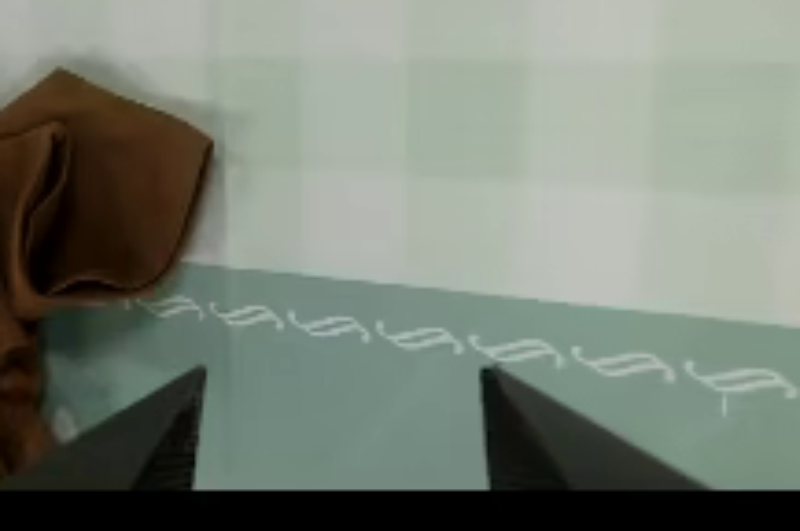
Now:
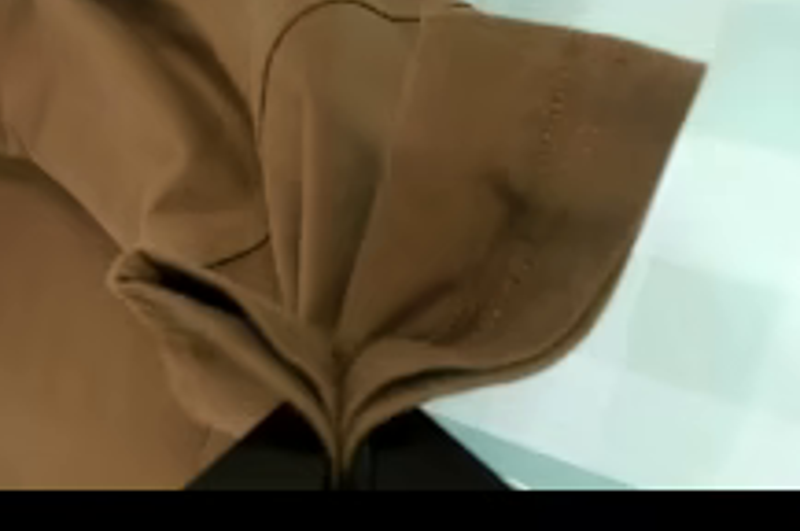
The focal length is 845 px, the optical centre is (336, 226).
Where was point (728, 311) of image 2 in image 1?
[489, 91]
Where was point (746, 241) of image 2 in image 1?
[489, 22]
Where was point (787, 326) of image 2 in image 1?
[538, 90]
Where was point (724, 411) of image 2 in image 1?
[506, 187]
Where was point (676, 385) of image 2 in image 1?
[462, 174]
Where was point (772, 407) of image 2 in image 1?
[543, 171]
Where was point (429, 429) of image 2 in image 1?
on the gripper
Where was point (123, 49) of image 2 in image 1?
out of view
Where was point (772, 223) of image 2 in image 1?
out of view
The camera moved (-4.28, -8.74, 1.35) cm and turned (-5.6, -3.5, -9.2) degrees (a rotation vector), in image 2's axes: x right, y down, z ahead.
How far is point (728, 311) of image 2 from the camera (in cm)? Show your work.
Match in image 1: (489, 91)
Lens distortion: small
With the camera's turn undone = (489, 91) rotated by (5.6, 3.5, 9.2) degrees = (573, 34)
Parallax in y = 34 - 311 = -277 px
Pixels from centre = 34 - 226 = -192 px
Depth = (focal length × move down - pixels from centre × move ahead) / parallax = (845 × (-8.74) - (-192) × 1.35) / (-277) = (-7385.3 - (-259.2)) / (-277) = -7126.1 / (-277) = 25.7 cm
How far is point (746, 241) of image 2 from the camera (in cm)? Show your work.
Match in image 1: (489, 22)
Lens distortion: small
With the camera's turn undone = (489, 22) rotated by (5.6, 3.5, 9.2) degrees = (587, -38)
Parallax in y = -38 - 241 = -279 px
Pixels from centre = -38 - 226 = -264 px
Depth = (focal length × move down - pixels from centre × move ahead) / parallax = (845 × (-8.74) - (-264) × 1.35) / (-279) = (-7385.3 - (-356.4)) / (-279) = -7028.9 / (-279) = 25.2 cm
